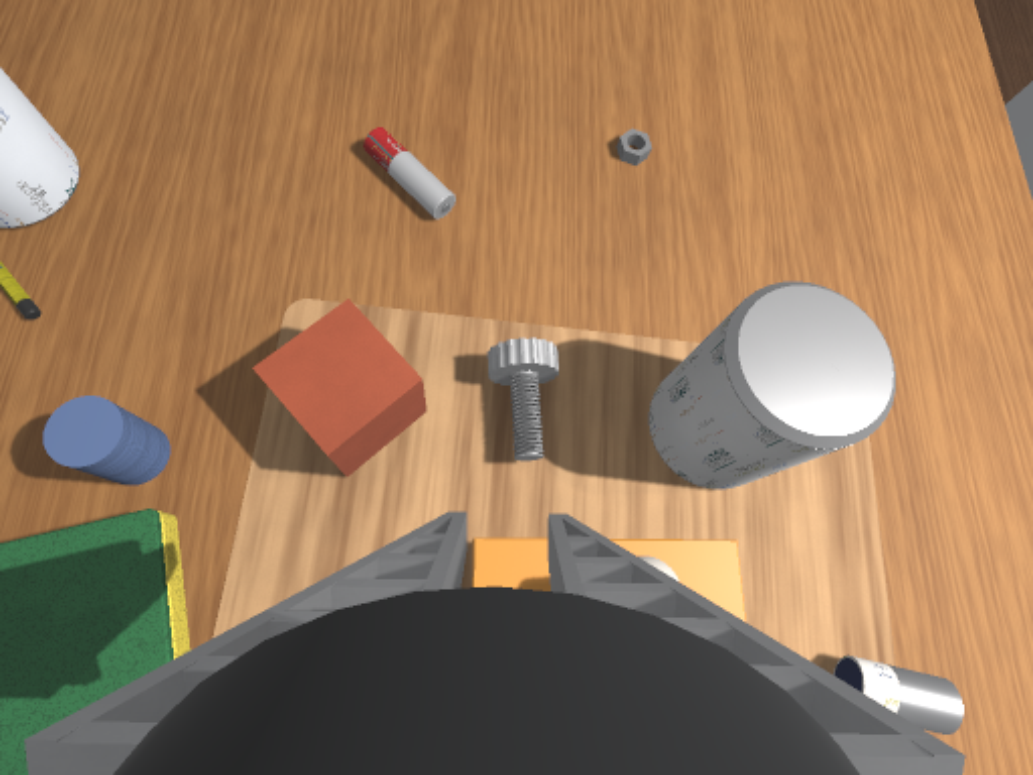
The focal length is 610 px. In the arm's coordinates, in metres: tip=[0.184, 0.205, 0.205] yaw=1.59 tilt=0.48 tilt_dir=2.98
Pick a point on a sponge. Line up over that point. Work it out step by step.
Sponge: at (83, 618)
Going straight down, the gripper lands at: (479, 561)
Offset right in the picture ≈ -0.172 m
Offset up in the picture ≈ -0.026 m
Picture right, in the arm's axes = (cos(yaw), sin(yaw)) = (cos(1.59), sin(1.59)) = (-0.019, 1.000)
Picture up, in the arm's axes = (-sin(yaw), cos(yaw)) = (-1.000, -0.019)
Move = offset right × picture right + offset up × picture up = -0.172 × (-0.019, 1.000) + (-0.026) × (-1.000, -0.019) = (0.029, -0.172) m
Goal = tip + move = (0.184, 0.205) + (0.029, -0.172) = (0.213, 0.033) m
Length of the move = √(0.029² + (-0.172)²) = 0.174 m
Already lined up (within 0.02 m)? 0.174 ≥ 0.02, so no
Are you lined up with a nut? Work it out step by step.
Nut: at (638, 142)
Going straight down, the gripper lands at: (479, 561)
Offset right in the picture ≈ 0.100 m
Offset up in the picture ≈ 0.273 m
Picture right, in the arm's axes = (cos(yaw), sin(yaw)) = (cos(1.59), sin(1.59)) = (-0.019, 1.000)
Picture up, in the arm's axes = (-sin(yaw), cos(yaw)) = (-1.000, -0.019)
Move = offset right × picture right + offset up × picture up = 0.100 × (-0.019, 1.000) + 0.273 × (-1.000, -0.019) = (-0.275, 0.095) m
Goal = tip + move = (0.184, 0.205) + (-0.275, 0.095) = (-0.091, 0.300) m
Length of the move = √((-0.275)² + 0.095²) = 0.291 m
Lined up (within 0.02 m)? 0.291 ≥ 0.02, so no
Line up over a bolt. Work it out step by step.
Bolt: at (523, 376)
Going straight down, the gripper lands at: (479, 561)
Offset right in the picture ≈ 0.022 m
Offset up in the picture ≈ 0.097 m
Picture right, in the arm's axes = (cos(yaw), sin(yaw)) = (cos(1.59), sin(1.59)) = (-0.019, 1.000)
Picture up, in the arm's axes = (-sin(yaw), cos(yaw)) = (-1.000, -0.019)
Move = offset right × picture right + offset up × picture up = 0.022 × (-0.019, 1.000) + 0.097 × (-1.000, -0.019) = (-0.097, 0.020) m
Goal = tip + move = (0.184, 0.205) + (-0.097, 0.020) = (0.087, 0.225) m
Length of the move = √((-0.097)² + 0.020²) = 0.099 m
Already lined up (within 0.02 m)? 0.099 ≥ 0.02, so no
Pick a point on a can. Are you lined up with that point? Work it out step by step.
Can: at (773, 388)
Going straight down, the gripper lands at: (479, 561)
Offset right in the picture ≈ 0.112 m
Offset up in the picture ≈ 0.066 m
Picture right, in the arm's axes = (cos(yaw), sin(yaw)) = (cos(1.59), sin(1.59)) = (-0.019, 1.000)
Picture up, in the arm's axes = (-sin(yaw), cos(yaw)) = (-1.000, -0.019)
Move = offset right × picture right + offset up × picture up = 0.112 × (-0.019, 1.000) + 0.066 × (-1.000, -0.019) = (-0.068, 0.111) m
Goal = tip + move = (0.184, 0.205) + (-0.068, 0.111) = (0.116, 0.316) m
Length of the move = √((-0.068)² + 0.111²) = 0.130 m
Lined up (within 0.02 m)? 0.130 ≥ 0.02, so no
